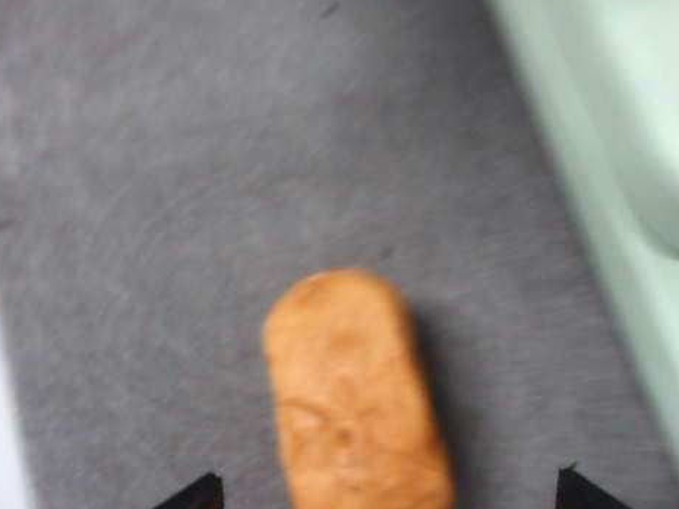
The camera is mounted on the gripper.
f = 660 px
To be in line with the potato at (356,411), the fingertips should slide 1.0 centimeters left.
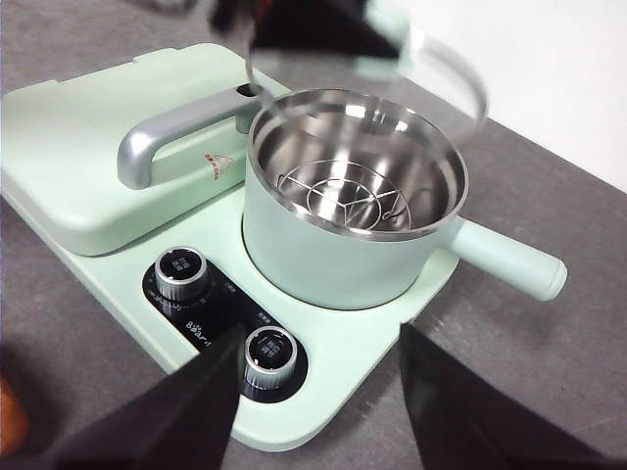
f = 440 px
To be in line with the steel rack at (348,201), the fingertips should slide 2.2 centimeters right.
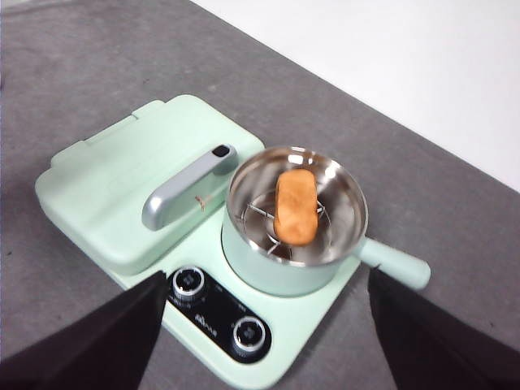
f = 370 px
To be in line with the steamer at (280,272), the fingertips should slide 1.4 centimeters right.
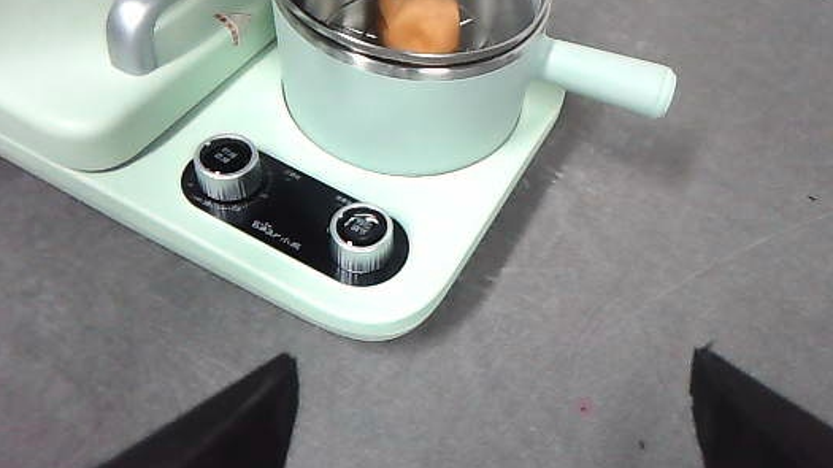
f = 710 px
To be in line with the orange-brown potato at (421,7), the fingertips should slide 4.0 centimeters left.
